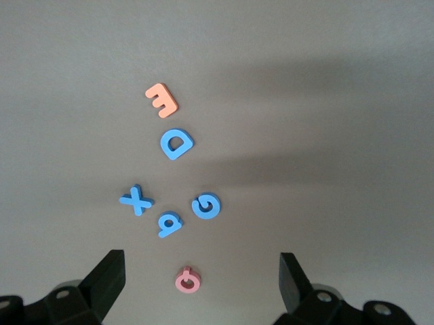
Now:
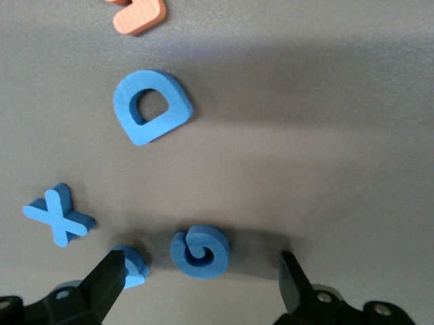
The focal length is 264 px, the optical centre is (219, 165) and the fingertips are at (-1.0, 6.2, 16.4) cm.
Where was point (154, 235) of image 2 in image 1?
[183, 201]
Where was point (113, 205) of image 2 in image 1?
[162, 190]
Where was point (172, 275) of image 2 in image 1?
[194, 221]
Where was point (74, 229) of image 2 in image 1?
[145, 205]
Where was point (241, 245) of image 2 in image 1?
[224, 198]
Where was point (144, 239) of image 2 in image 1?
[178, 205]
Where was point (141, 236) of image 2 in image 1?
[176, 203]
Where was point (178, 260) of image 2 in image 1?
[196, 211]
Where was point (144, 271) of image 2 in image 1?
[180, 221]
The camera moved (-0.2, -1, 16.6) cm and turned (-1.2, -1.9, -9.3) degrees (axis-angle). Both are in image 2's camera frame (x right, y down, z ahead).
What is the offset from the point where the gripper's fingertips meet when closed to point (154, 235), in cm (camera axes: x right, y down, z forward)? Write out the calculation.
Match in image 1: (183, 201)
Lens distortion: small
Corrected for the turn = (183, 201) rotated by (1.2, 1.9, 9.3) degrees = (187, 190)
Parallax in y = 190 - 235 = -45 px
Pixels from centre = 190 - 165 = 25 px
Depth = (focal length · move down - pixels from centre · move ahead) / parallax = (264 · (-1) - 25 · 16.6) / (-45) = (-264 - 415) / (-45) = -679 / (-45) = 15.1 cm
Right of the camera = (x - centre x) · depth / focal length = (154 - 219) · 15.1 / 264 = -3.7 cm
Down from the camera = (y - centre y) · depth / focal length = (235 - 165) · 15.1 / 264 = 4.0 cm
Offset = (right, down, depth) - fingertips = (-3.7, 4.0, 15.1) - (-1.0, 6.2, 16.4) = (-2.7, -2.2, -1.3) cm
Would the fingertips close on that exact spot? no
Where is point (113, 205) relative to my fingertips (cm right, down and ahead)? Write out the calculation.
Match in image 1: (162, 190)
Lens distortion: small
Corrected for the turn = (162, 190) rotated by (1.2, 1.9, 9.3) degrees = (168, 176)
Parallax in x = 168 - 113 = 55 px
Pixels from centre = 168 - 219 = -51 px
Depth = (focal length · move right - pixels from centre · move ahead) / parallax = (264 · (-0.2) - (-51) · 16.6) / 55 = (-52.8 - (-846.6)) / 55 = 793.8 / 55 = 14.4 cm
Right of the camera = (x - centre x) · depth / focal length = (113 - 219) · 14.4 / 264 = -5.8 cm
Down from the camera = (y - centre y) · depth / focal length = (205 - 165) · 14.4 / 264 = 2.2 cm
Offset = (right, down, depth) - fingertips = (-5.8, 2.2, 14.4) - (-1.0, 6.2, 16.4) = (-4.8, -4.0, -2.0) cm
Would the fingertips close on that exact spot? no
